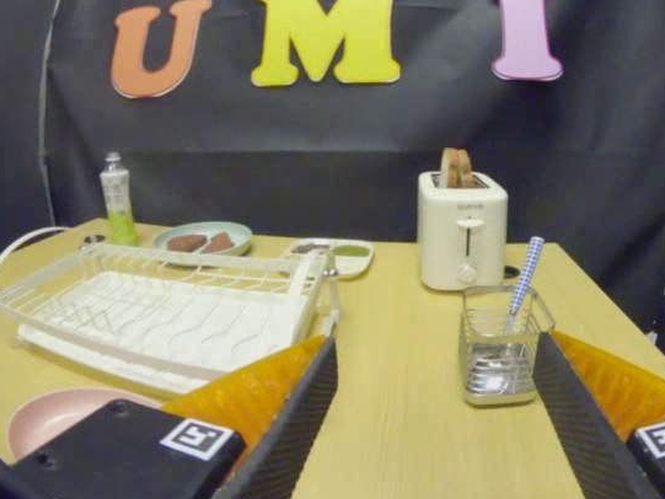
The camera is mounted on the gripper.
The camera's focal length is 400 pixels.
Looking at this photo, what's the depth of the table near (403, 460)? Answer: 26.8 centimeters
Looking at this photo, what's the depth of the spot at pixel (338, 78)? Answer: 80.2 centimeters
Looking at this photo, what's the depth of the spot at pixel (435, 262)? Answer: 54.8 centimeters
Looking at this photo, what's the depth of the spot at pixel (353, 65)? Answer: 78.7 centimeters
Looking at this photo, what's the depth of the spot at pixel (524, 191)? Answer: 79.5 centimeters
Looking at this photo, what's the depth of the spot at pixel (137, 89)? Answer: 89.4 centimeters
